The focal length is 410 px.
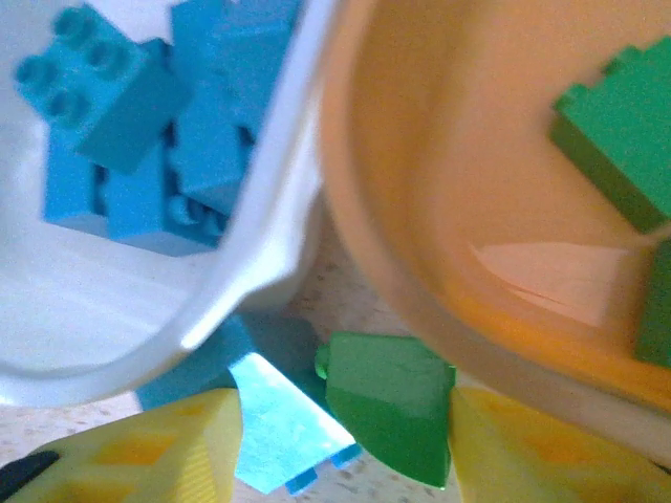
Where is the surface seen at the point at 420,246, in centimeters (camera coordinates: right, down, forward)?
(2.4, -0.3, 12.0)

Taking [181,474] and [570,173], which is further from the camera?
[570,173]

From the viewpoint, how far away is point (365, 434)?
9.5 cm

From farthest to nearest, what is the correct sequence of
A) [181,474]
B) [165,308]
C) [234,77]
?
[165,308], [234,77], [181,474]

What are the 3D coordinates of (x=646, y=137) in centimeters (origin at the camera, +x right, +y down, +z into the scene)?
(7.9, -3.0, 10.4)

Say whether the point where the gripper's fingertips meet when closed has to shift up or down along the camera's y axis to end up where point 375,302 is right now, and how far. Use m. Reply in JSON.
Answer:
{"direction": "up", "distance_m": 0.020}

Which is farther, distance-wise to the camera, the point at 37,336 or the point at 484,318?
the point at 37,336

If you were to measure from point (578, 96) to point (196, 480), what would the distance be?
0.416ft

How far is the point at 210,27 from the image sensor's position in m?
0.123

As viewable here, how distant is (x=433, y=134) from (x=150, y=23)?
134 mm

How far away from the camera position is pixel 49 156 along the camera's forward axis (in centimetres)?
13.2

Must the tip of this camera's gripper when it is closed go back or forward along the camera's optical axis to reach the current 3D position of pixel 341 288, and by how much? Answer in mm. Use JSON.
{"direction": "forward", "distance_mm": 42}

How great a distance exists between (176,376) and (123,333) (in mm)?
73

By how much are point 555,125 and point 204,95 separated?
101 mm

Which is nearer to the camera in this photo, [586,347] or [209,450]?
[209,450]

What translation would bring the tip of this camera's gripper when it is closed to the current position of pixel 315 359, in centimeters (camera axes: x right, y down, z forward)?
(-0.7, -0.6, 1.8)

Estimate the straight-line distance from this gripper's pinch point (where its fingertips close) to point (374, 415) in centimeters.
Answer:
0.8

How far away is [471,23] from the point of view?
0.126 meters

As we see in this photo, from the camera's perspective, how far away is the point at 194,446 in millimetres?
65

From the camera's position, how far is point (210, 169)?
0.371 ft

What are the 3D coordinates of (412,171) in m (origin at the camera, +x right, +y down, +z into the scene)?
(0.021, -0.024, 0.117)

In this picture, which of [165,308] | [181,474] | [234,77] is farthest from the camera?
[165,308]

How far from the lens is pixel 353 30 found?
0.073 meters

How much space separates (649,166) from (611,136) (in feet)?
0.038

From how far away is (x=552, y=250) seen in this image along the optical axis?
0.380 ft

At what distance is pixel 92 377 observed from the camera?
0.086 meters

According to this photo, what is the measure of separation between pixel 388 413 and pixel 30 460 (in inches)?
2.62
